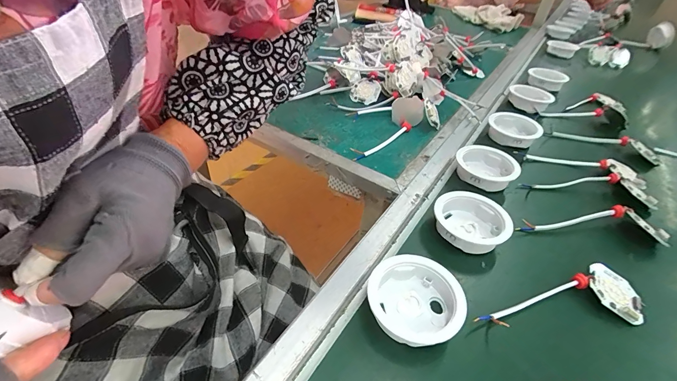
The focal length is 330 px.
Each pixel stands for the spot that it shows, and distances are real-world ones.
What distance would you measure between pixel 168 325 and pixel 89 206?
4.62 inches

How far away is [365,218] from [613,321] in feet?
0.955

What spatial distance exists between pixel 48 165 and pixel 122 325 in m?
0.144

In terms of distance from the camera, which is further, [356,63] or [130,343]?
[356,63]

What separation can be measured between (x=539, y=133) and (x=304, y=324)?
16.65 inches

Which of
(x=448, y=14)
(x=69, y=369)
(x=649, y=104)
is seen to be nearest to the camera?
(x=69, y=369)

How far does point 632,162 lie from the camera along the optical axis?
503 millimetres

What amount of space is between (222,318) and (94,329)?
105 millimetres

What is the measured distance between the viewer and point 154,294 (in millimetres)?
275

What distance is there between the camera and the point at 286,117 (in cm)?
51.7

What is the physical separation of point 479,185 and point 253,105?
0.268m

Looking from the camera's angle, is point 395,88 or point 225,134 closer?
point 225,134

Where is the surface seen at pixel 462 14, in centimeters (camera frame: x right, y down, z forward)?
(39.8, -56.8, 107.8)

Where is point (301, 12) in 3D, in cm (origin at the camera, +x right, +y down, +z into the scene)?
(-3.2, -15.4, 28.9)

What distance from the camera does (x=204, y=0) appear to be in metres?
0.253

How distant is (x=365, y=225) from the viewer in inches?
19.42

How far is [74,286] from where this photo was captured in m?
0.194

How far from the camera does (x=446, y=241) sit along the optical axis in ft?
1.093

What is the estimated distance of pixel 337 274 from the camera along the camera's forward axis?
0.274 meters

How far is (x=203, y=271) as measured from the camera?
0.984 feet

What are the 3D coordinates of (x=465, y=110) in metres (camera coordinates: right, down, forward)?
(0.203, -0.128, 0.534)

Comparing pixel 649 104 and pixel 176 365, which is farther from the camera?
pixel 649 104

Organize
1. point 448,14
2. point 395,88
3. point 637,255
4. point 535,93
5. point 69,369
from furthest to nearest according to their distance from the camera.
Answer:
1. point 448,14
2. point 535,93
3. point 395,88
4. point 637,255
5. point 69,369
